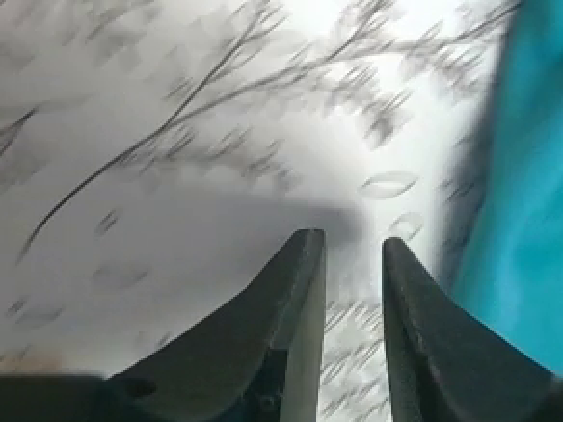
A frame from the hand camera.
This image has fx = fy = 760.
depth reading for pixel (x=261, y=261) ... 15.5 centimetres.
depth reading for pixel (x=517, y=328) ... 17.3 centimetres.
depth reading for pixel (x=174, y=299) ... 15.2 centimetres.
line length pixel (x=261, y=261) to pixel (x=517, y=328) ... 6.4 centimetres.
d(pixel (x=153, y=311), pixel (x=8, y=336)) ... 2.6 centimetres.
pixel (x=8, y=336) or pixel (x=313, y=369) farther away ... Pixel (x=8, y=336).
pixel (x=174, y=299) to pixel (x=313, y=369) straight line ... 4.0 centimetres.
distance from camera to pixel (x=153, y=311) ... 15.2 centimetres.
